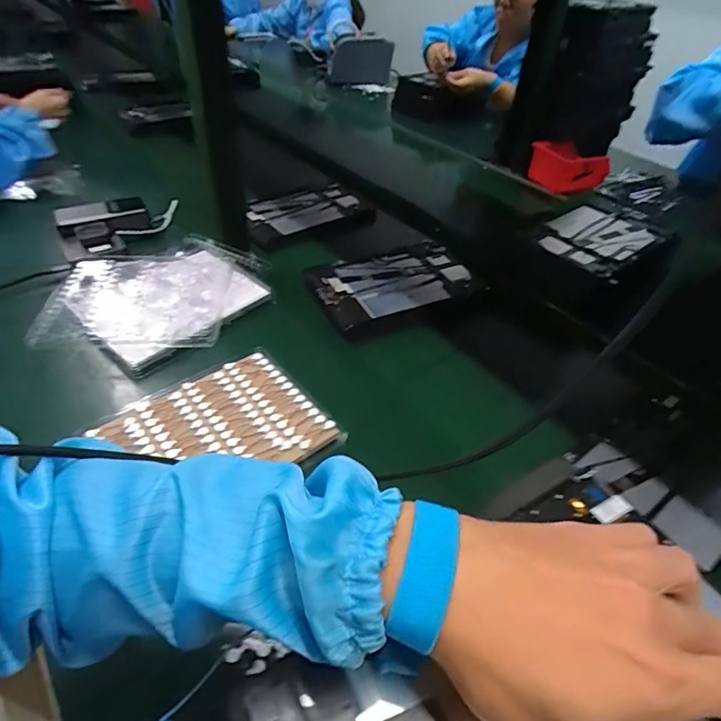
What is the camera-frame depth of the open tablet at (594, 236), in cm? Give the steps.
Edge pixels: (536, 242), (667, 237)
Physical size across the line of sight ≈ 20.2 cm
Size in the image = √((667 - 536)² + (242 - 237)²) = 131 px
Focal length ≈ 470 px
Depth = focal length × physical size / size in the image = 470 × 20.2 / 131 = 72.5 cm
